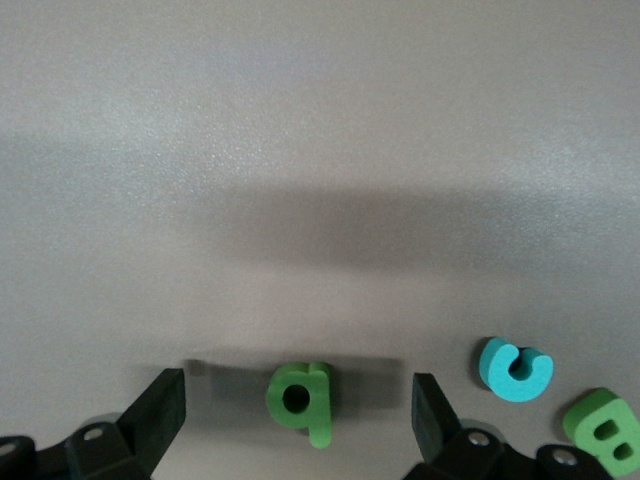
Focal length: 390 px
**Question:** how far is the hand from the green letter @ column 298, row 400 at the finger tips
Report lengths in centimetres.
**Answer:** 1.0 cm

